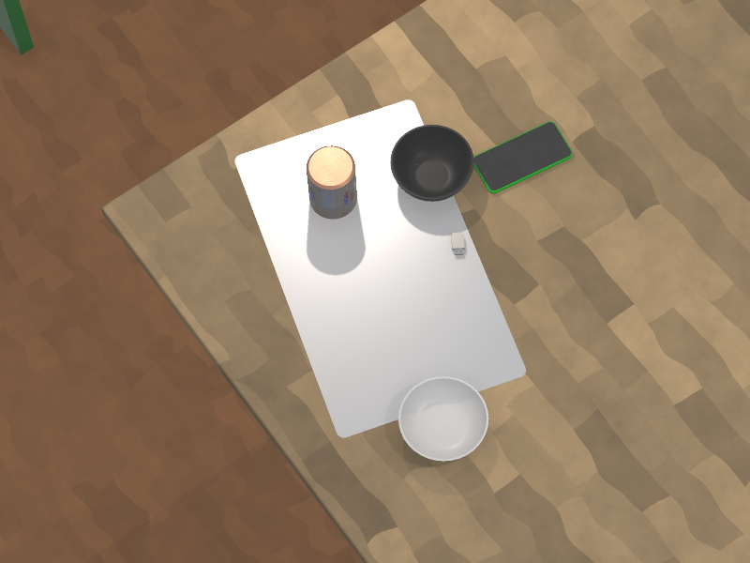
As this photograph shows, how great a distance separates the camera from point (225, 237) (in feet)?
11.341

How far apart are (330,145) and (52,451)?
1157mm

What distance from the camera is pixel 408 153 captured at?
348.8 cm

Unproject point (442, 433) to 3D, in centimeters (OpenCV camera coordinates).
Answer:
(9.9, 22.4, 331.4)

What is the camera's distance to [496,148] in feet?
11.483

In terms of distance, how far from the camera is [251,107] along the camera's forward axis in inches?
179.71

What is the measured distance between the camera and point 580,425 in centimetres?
331.9

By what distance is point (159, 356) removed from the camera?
4.346 metres

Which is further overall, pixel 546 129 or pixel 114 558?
pixel 114 558

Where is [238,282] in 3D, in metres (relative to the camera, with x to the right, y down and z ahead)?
(-0.208, 0.002, 3.425)

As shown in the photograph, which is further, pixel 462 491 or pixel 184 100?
pixel 184 100

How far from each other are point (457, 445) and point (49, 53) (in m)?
1.694

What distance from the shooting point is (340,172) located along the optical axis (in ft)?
11.072

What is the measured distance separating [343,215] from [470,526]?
531 millimetres

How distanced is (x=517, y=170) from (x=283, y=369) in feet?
1.587

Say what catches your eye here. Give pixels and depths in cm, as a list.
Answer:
- can (332, 182): 336.8 cm
- phone (522, 157): 349.3 cm

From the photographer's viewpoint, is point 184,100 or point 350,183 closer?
point 350,183

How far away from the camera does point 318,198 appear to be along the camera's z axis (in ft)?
11.183
